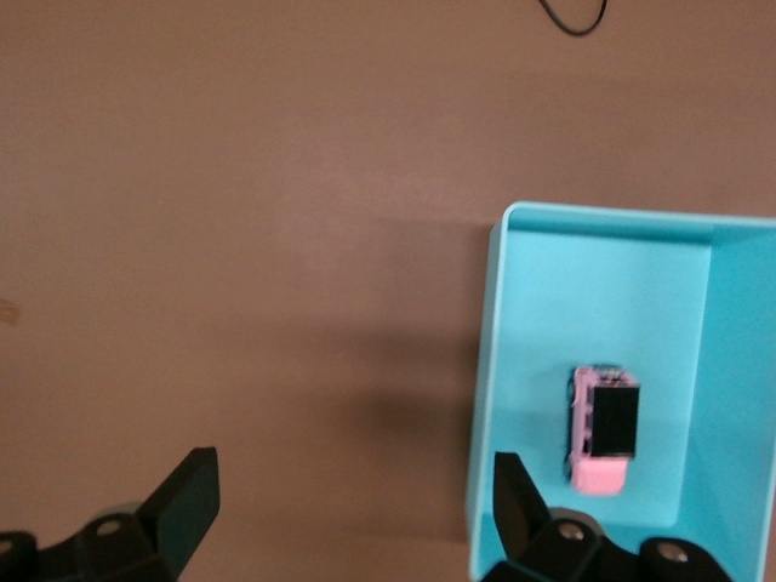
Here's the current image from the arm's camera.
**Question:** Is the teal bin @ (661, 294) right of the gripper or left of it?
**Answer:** right

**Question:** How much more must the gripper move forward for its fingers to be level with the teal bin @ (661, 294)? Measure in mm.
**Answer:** about 303 mm

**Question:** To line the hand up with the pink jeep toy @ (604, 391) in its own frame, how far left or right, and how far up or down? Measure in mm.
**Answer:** right 207 mm / down 59 mm

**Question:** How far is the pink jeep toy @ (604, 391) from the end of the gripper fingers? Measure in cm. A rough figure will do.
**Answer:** about 33 cm

